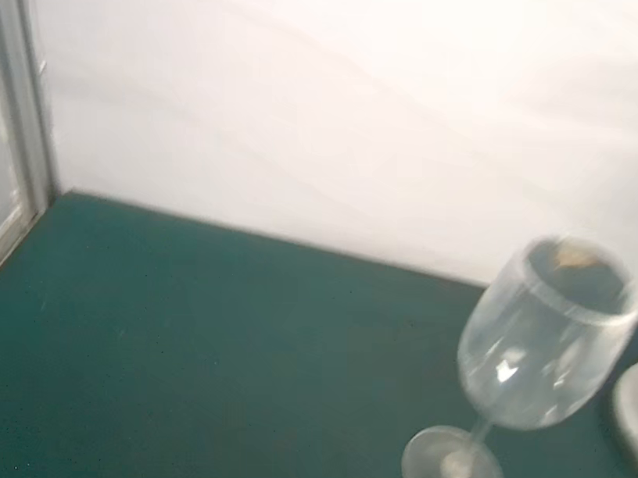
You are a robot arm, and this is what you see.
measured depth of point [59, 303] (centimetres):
41.9
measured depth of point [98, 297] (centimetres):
43.2
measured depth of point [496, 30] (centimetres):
40.9
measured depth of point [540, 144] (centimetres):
45.2
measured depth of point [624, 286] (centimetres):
22.8
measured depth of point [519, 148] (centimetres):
45.6
